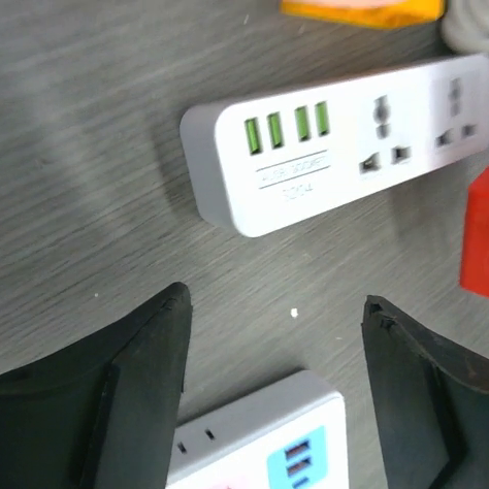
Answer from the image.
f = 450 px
How far back from the lens is the white power strip at [263, 448] (cm)? A rough figure will do.
~20 centimeters.
